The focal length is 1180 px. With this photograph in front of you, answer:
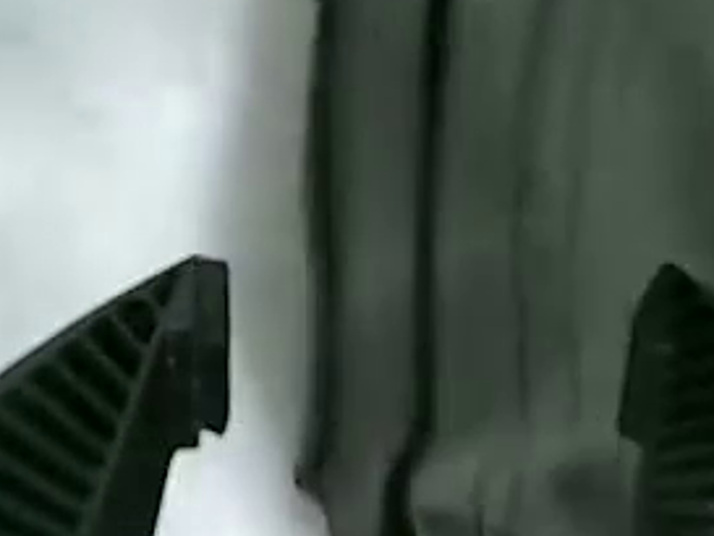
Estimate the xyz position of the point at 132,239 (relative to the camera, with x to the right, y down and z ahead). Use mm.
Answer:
(-28, -4, 149)

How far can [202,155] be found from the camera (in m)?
0.144

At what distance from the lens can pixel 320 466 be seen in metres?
0.162

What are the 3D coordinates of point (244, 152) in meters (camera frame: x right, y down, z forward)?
(-0.014, -0.014, 0.144)

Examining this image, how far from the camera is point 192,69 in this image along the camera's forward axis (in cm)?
13.9

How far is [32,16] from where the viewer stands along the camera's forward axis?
13.5cm

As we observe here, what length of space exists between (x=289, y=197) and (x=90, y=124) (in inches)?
1.03

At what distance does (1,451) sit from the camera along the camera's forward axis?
0.323 ft

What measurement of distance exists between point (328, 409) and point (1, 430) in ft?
0.203

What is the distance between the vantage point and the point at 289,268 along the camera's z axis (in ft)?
0.496

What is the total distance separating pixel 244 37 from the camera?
5.43 inches

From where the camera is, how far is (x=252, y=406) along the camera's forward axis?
0.160 meters

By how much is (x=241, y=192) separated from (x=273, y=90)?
0.014 meters

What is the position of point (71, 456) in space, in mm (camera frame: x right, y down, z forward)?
(-24, 16, 100)

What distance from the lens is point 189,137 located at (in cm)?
14.3
